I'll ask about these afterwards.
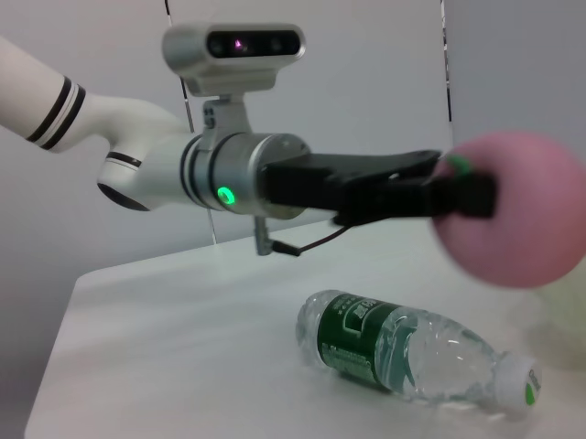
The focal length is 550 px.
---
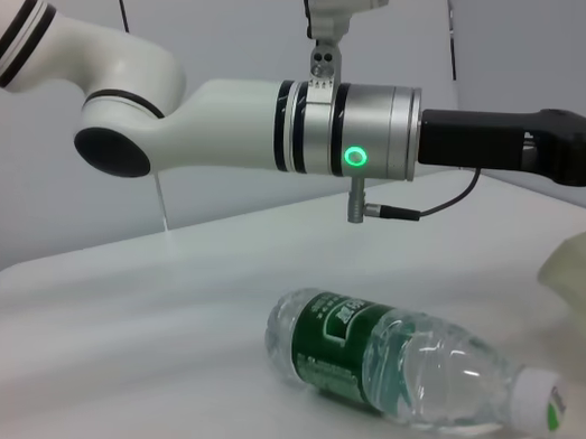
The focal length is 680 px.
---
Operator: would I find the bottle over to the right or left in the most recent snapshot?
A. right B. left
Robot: A
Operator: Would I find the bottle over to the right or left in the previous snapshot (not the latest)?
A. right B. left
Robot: A
